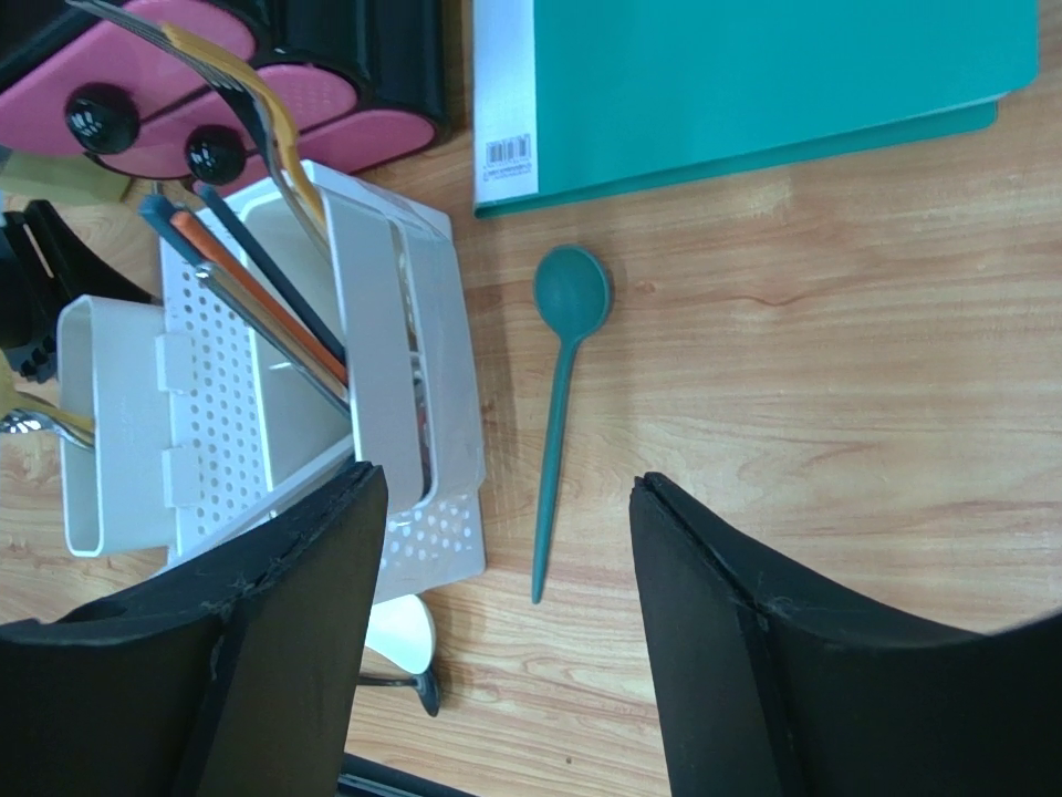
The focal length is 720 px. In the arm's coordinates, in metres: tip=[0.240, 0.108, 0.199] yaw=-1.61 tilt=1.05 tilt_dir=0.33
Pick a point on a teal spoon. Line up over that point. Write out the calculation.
Teal spoon: at (561, 381)
Spot straight below the gripper: (746, 457)
Gap right in the picture ~ -0.088 m
Gap up in the picture ~ 0.038 m
Picture right, in the arm's axes = (cos(yaw), sin(yaw)) = (cos(-1.61), sin(-1.61)) = (-0.039, -0.999)
Picture up, in the arm's axes = (-sin(yaw), cos(yaw)) = (0.999, -0.039)
Move = gap right * picture right + gap up * picture up = -0.088 * (-0.039, -0.999) + 0.038 * (0.999, -0.039) = (0.041, 0.086) m
Goal = tip + move = (0.240, 0.108) + (0.041, 0.086) = (0.281, 0.194) m
Distance to move = sqrt(0.041**2 + 0.086**2) = 0.095 m
Lined up to begin with (within 0.02 m)? 0.095 >= 0.02, so no
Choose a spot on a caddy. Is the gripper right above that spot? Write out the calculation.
Caddy: at (382, 356)
Spot straight below the gripper: (746, 457)
Gap right in the picture ~ -0.103 m
Gap up in the picture ~ 0.040 m
Picture right, in the arm's axes = (cos(yaw), sin(yaw)) = (cos(-1.61), sin(-1.61)) = (-0.039, -0.999)
Picture up, in the arm's axes = (-sin(yaw), cos(yaw)) = (0.999, -0.039)
Move = gap right * picture right + gap up * picture up = -0.103 * (-0.039, -0.999) + 0.040 * (0.999, -0.039) = (0.044, 0.101) m
Goal = tip + move = (0.240, 0.108) + (0.044, 0.101) = (0.284, 0.209) m
Distance to move = sqrt(0.044**2 + 0.101**2) = 0.110 m
Lined up (within 0.02 m)? 0.110 >= 0.02, so no
